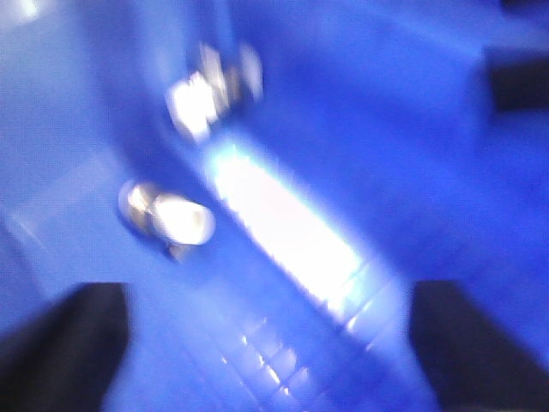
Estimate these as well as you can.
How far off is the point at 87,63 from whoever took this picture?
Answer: 347 millimeters.
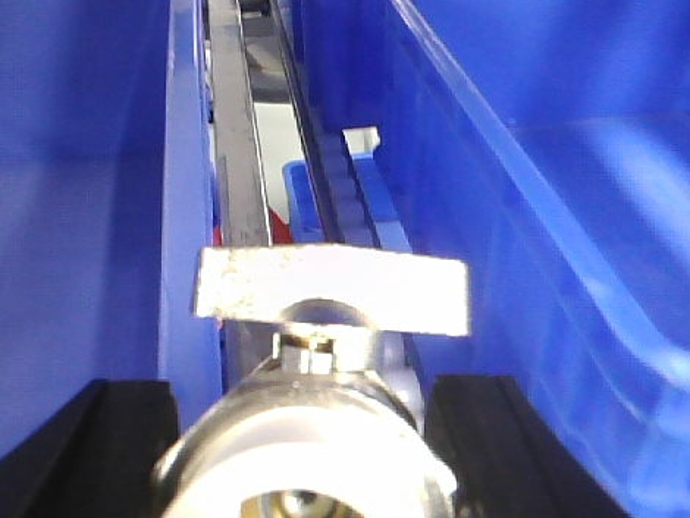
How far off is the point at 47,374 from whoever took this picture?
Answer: 439 millimeters.
